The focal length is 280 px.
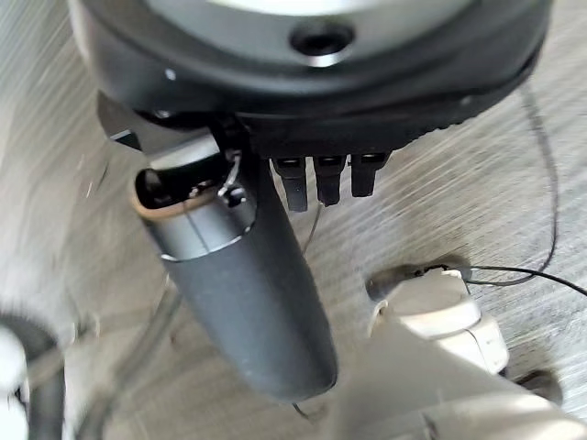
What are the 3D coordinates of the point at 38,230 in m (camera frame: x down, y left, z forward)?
(0.001, 0.925, 1.007)

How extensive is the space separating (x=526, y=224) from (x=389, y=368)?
0.492 metres

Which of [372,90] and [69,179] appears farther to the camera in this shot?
[69,179]

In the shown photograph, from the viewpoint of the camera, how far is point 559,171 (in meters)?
0.470

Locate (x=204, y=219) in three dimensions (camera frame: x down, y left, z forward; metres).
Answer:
(-0.002, 0.020, 0.063)

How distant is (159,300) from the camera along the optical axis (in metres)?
0.797

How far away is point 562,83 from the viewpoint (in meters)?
0.460

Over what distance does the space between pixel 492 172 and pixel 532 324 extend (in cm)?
28.1

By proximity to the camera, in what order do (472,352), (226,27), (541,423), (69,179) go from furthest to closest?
(69,179) → (472,352) → (541,423) → (226,27)

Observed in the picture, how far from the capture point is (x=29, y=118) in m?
1.032

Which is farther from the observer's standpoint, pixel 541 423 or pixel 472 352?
pixel 472 352

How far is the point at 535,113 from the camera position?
0.477 meters

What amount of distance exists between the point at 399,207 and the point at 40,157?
4.046ft

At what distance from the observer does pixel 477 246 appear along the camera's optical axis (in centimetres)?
51.9

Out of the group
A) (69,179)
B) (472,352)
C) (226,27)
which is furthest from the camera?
(69,179)

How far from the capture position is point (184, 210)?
6.1 cm

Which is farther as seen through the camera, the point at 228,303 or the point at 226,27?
the point at 228,303

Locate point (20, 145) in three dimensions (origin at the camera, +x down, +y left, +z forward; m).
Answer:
(-0.327, 1.048, 1.057)

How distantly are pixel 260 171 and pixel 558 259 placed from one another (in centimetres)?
62.5

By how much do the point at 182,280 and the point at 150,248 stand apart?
827mm

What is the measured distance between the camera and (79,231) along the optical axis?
0.921m

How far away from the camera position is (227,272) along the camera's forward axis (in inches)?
2.79

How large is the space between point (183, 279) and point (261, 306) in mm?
23
